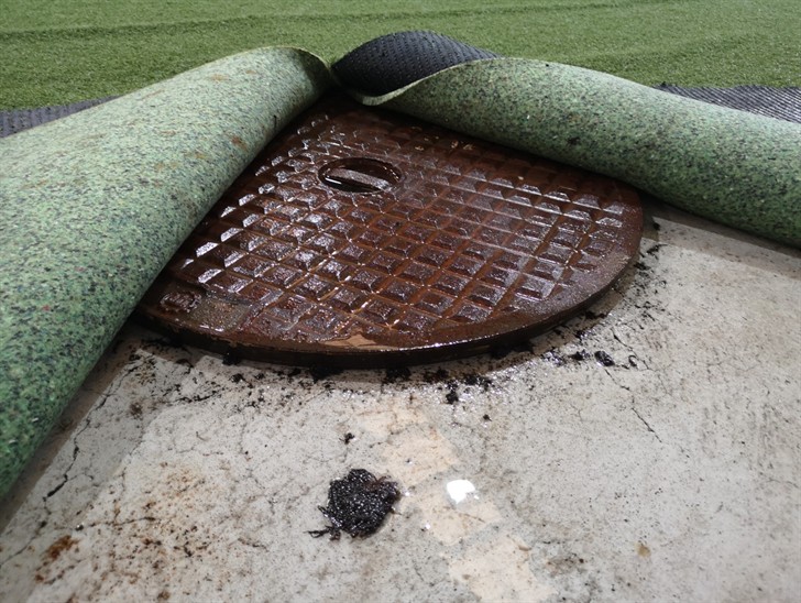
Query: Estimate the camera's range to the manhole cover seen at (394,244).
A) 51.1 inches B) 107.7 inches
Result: A
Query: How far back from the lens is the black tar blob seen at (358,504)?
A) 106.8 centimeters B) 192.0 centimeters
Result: A
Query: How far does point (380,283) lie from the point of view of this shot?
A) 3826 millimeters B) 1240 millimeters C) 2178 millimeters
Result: B
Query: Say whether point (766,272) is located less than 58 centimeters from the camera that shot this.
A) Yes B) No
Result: B
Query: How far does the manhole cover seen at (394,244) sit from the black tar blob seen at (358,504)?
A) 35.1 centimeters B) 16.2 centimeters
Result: A
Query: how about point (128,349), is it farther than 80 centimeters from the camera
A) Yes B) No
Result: A
